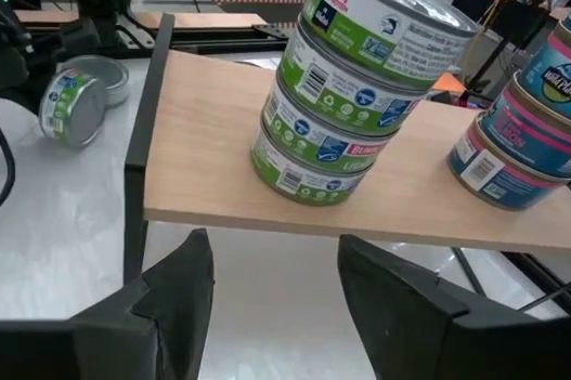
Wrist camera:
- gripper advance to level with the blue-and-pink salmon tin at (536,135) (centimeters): 14.9
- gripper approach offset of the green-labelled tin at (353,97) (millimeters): 88
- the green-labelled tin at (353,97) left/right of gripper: right
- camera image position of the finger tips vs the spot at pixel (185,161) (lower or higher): lower
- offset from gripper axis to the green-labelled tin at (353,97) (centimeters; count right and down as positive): (4.3, -3.5)
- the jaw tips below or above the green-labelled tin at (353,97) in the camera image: below
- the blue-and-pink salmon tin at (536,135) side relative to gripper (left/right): right
